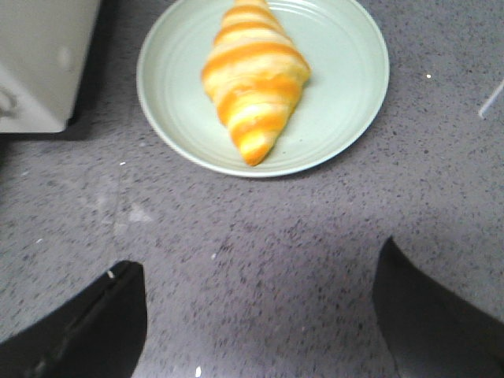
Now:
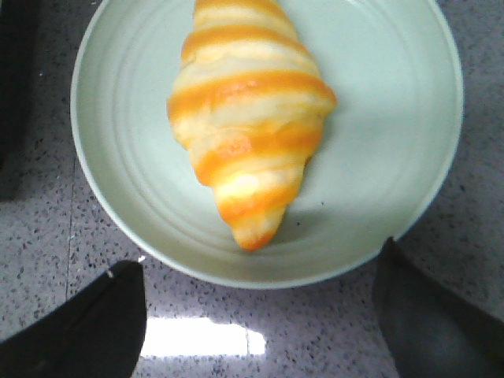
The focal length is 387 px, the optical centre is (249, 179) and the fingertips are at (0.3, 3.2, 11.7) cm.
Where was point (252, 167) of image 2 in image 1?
[255, 100]
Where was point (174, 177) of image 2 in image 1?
[201, 123]
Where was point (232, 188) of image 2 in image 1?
[242, 115]
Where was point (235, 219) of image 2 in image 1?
[242, 137]
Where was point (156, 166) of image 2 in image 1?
[189, 116]
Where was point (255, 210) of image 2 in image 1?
[256, 128]
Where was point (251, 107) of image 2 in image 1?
[257, 62]
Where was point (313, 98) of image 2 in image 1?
[295, 60]
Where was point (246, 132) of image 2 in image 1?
[253, 78]
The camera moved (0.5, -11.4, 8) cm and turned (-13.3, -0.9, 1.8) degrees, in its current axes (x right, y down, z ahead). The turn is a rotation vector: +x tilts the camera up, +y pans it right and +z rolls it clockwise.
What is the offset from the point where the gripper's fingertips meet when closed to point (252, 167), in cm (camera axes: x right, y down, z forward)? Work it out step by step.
Same point in image 1: (255, 100)
Lens distortion: small
Without the rotation = (255, 100) rotated by (13.3, 0.9, -1.8) degrees = (258, 0)
Shift in y = 0 - 167 = -167 px
Pixels from centre = 0 - 179 = -179 px
Depth = (focal length * move down - pixels from centre * move ahead) / shift = (387 * (-11.4) - (-179) * 8) / (-167) = (-4411.8 - (-1432)) / (-167) = -2979.8 / (-167) = 17.8 cm
Right of the camera = (x - centre x) * depth / focal length = (252 - 249) * 17.8 / 387 = 0.1 cm
Down from the camera = (y - centre y) * depth / focal length = (167 - 179) * 17.8 / 387 = -0.6 cm
Offset = (right, down, depth) - fingertips = (0.1, -0.6, 17.8) - (0.3, 3.2, 11.7) = (-0.2, -3.8, 6.1) cm
Between the fingers? no
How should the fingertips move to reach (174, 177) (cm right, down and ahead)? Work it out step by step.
Same point in image 1: (201, 123)
Lens distortion: small
Without the rotation = (201, 123) rotated by (13.3, 0.9, -1.8) degrees = (201, 28)
Shift in y = 28 - 177 = -149 px
Pixels from centre = 28 - 179 = -151 px
Depth = (focal length * move down - pixels from centre * move ahead) / shift = (387 * (-11.4) - (-151) * 8) / (-149) = (-4411.8 - (-1208)) / (-149) = -3203.8 / (-149) = 21.5 cm
Right of the camera = (x - centre x) * depth / focal length = (174 - 249) * 21.5 / 387 = -4.2 cm
Down from the camera = (y - centre y) * depth / focal length = (177 - 179) * 21.5 / 387 = -0.1 cm
Offset = (right, down, depth) - fingertips = (-4.2, -0.1, 21.5) - (0.3, 3.2, 11.7) = (-4.5, -3.3, 9.8) cm
Between the fingers? no
